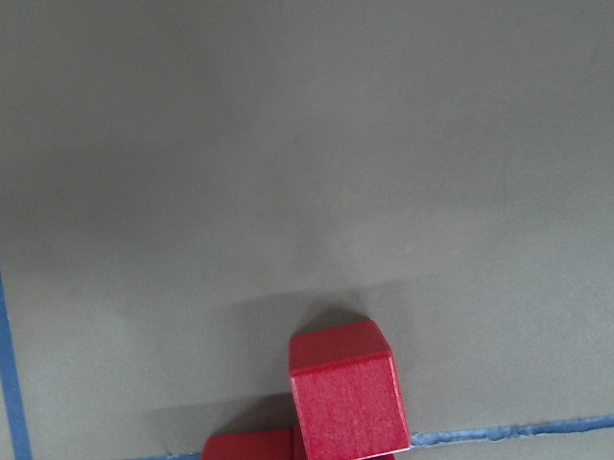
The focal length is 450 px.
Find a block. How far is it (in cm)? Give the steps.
Pixel: (343, 378)
Edges: (295, 403), (398, 383)
Apparent span = √((398 - 295)² + (403 - 383)²) = 105 px
Real span ≈ 4.7 cm
Distance = focal length × real span / apparent span = 450 × 4.7 / 105 = 20.1 cm
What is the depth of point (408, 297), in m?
0.259
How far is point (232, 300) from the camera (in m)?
0.255
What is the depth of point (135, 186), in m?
0.247
